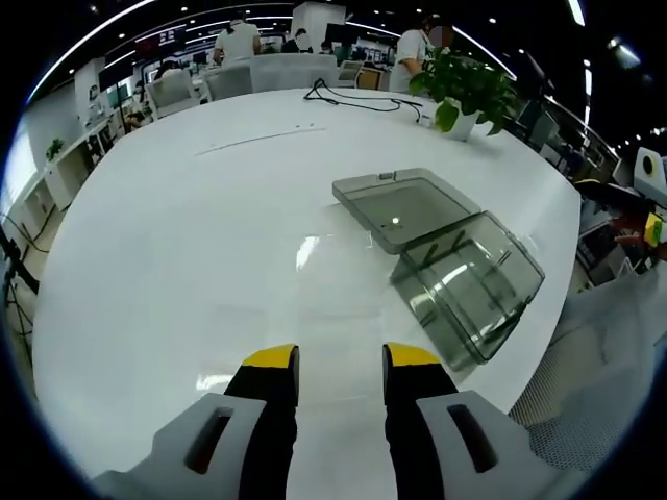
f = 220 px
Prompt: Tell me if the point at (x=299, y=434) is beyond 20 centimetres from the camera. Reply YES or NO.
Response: NO

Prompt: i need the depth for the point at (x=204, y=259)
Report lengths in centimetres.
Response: 19.6 centimetres.

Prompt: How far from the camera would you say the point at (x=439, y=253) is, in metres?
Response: The camera is 0.224 metres from the point at (x=439, y=253).

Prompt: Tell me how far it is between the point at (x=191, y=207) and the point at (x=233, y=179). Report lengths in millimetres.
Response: It comes to 78 millimetres.

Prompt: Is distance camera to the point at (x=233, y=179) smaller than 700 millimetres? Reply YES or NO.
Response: YES

